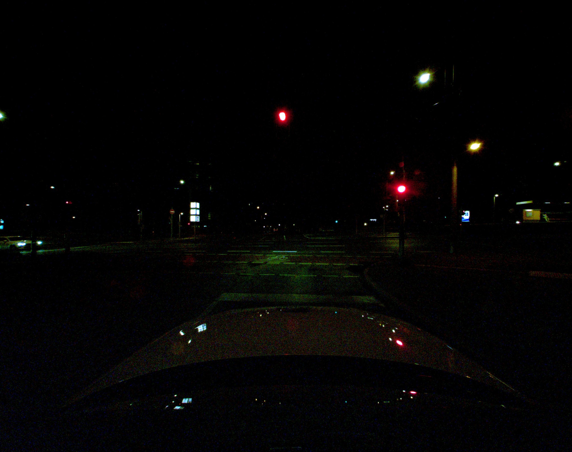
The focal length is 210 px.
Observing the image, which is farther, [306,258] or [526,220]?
[526,220]

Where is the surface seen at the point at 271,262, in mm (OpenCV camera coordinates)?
(-775, 1620, 9251)

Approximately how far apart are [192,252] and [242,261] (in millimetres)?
5601

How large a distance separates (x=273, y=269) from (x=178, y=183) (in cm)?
6199

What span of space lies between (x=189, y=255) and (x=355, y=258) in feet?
29.2

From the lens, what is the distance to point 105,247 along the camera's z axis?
21.9 meters

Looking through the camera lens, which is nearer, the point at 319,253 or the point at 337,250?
the point at 319,253

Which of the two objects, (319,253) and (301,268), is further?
(319,253)

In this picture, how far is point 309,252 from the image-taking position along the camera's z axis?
13.0m

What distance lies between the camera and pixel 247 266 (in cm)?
842

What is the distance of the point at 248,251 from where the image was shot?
13484 mm

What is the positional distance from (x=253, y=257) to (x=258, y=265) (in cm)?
229

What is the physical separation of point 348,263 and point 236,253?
6.61 meters

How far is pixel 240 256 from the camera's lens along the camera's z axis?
441 inches

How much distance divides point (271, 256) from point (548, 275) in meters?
9.59

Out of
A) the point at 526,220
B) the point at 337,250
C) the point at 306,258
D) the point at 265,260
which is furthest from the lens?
the point at 526,220

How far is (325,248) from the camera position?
1486 centimetres

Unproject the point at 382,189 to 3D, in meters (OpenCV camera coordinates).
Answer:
(20.99, -7.87, 48.50)

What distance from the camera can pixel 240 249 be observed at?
14608 millimetres

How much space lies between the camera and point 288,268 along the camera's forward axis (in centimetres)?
787

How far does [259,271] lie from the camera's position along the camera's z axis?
7.38 m

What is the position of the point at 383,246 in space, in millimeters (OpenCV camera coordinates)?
(6805, 1591, 15618)

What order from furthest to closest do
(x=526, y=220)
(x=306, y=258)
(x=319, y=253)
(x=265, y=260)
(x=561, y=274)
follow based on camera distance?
1. (x=526, y=220)
2. (x=319, y=253)
3. (x=306, y=258)
4. (x=265, y=260)
5. (x=561, y=274)
